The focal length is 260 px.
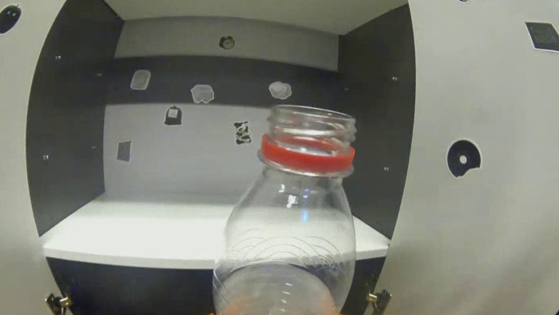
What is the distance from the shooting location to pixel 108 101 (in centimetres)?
45.1

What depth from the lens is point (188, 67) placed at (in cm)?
49.3

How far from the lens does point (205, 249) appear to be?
0.895ft

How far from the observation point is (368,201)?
0.413m

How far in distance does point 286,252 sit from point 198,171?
47.0 centimetres

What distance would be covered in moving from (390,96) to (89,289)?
0.610 m

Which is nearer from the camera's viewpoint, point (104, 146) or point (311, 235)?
point (311, 235)

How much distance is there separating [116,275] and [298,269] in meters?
0.501

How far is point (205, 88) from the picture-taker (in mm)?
507

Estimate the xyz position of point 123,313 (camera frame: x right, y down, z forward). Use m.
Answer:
(-0.275, 0.294, 0.302)

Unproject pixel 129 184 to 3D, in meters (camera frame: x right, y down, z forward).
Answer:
(-0.326, 0.055, 0.487)

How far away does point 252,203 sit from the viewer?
9.6cm

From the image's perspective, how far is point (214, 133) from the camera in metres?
0.523

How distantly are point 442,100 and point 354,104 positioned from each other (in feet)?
0.795

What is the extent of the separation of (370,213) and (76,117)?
53.2 cm

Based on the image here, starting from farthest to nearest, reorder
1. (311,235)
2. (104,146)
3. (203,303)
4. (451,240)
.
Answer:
1. (104,146)
2. (203,303)
3. (451,240)
4. (311,235)

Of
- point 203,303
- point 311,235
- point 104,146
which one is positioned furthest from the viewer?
point 104,146

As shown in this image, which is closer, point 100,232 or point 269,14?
point 100,232

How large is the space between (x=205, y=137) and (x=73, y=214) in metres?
0.313

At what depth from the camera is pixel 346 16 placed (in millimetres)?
445

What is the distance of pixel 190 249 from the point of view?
0.267 metres

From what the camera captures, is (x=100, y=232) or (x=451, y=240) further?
(x=100, y=232)

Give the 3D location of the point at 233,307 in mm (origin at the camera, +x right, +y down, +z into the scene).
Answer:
(-20, 72, 90)
